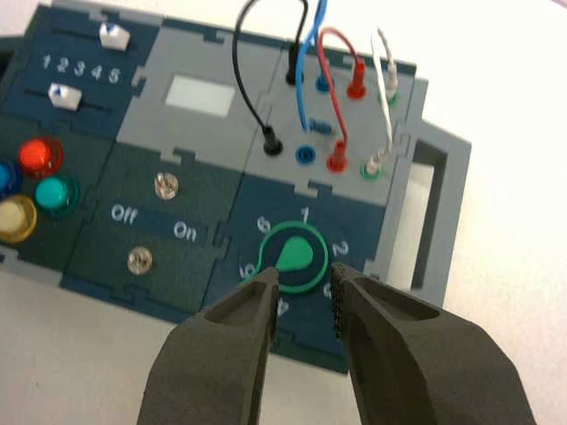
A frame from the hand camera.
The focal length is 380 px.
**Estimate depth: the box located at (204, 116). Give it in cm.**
27.4 cm

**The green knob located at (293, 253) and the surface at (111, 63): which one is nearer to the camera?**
the green knob located at (293, 253)

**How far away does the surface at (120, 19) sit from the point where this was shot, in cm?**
29.8 cm

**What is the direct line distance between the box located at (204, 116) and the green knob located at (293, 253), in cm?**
12.4 cm

